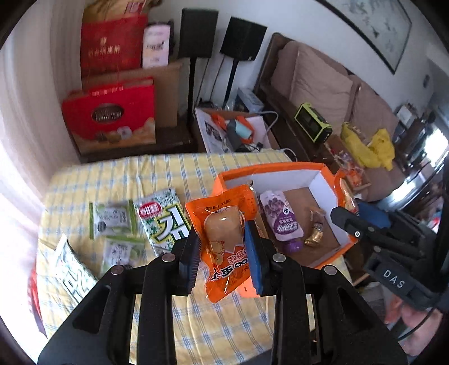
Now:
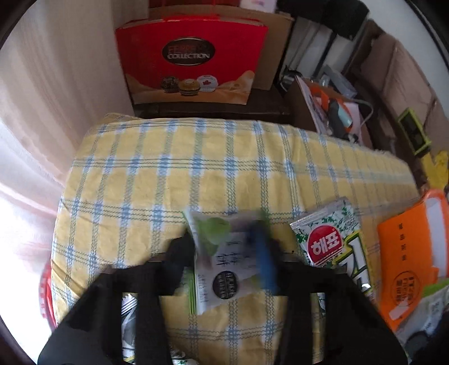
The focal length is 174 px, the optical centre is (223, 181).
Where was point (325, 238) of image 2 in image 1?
[149, 207]
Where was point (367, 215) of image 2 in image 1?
[198, 194]
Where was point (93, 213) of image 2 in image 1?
[59, 211]
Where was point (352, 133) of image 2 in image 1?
[256, 142]
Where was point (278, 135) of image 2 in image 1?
[136, 162]
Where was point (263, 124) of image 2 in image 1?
[130, 158]
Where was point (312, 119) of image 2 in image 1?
[203, 142]
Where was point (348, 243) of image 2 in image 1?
[167, 210]
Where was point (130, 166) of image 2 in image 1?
[73, 188]
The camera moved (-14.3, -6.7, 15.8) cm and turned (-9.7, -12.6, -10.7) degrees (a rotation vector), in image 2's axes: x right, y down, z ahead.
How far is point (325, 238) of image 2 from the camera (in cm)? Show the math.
In image 1: (149, 207)
Lens distortion: too large to triangulate
Depth by eye ~ 11.9 cm
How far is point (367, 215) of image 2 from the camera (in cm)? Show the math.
In image 1: (198, 194)
Lens distortion: too large to triangulate
Depth by eye ~ 14.7 cm
